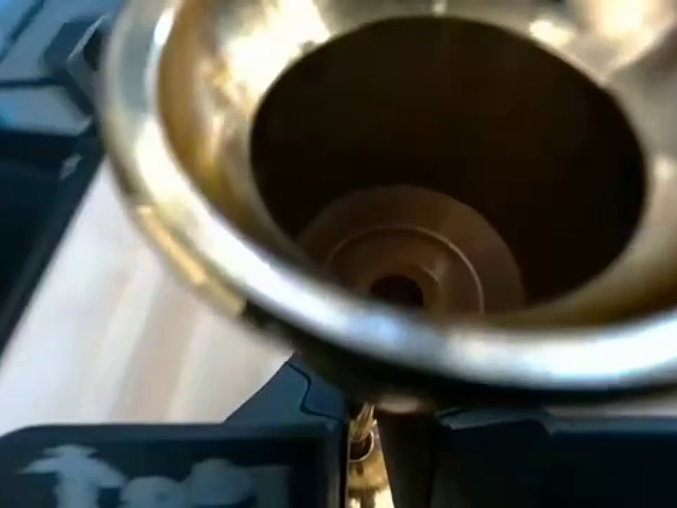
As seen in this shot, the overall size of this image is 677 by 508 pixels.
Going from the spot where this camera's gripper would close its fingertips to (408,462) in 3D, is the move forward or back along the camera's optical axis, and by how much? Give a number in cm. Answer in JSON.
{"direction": "back", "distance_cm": 3.5}

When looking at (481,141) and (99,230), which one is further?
(99,230)

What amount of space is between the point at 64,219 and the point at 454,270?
0.777 feet

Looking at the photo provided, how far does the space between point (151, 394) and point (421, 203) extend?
150 mm

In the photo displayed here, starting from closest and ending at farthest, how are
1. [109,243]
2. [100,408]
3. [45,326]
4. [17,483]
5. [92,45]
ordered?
1. [17,483]
2. [100,408]
3. [45,326]
4. [109,243]
5. [92,45]

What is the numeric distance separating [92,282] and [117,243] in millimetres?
25

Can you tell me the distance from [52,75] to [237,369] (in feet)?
0.71

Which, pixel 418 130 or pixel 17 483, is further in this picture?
pixel 418 130

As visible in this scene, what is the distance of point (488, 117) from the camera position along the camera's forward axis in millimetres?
106

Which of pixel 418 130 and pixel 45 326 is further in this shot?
pixel 45 326

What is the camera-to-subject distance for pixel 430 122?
10.8cm

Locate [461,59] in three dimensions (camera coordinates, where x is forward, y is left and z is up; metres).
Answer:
(0.102, -0.027, 0.043)

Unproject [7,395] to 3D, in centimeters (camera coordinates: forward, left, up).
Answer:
(20.5, 15.3, -6.6)

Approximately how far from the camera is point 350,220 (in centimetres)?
11.4

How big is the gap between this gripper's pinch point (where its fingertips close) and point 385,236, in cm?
2.3

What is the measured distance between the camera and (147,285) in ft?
0.75

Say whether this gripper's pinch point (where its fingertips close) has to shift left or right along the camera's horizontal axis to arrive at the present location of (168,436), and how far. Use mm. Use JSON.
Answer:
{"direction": "left", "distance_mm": 20}

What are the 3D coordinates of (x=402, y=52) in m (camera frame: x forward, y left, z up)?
(0.100, -0.014, 0.044)

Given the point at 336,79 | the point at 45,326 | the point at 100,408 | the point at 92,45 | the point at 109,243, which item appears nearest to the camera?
the point at 336,79

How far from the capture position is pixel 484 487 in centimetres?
4.9

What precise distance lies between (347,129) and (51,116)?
0.863ft

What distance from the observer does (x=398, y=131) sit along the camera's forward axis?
0.358 ft

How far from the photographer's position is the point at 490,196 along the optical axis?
4.47 inches

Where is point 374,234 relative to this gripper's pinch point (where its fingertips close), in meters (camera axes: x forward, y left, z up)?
(0.006, -0.002, 0.023)

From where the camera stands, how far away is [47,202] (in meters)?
0.27

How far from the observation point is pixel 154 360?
20.6 centimetres
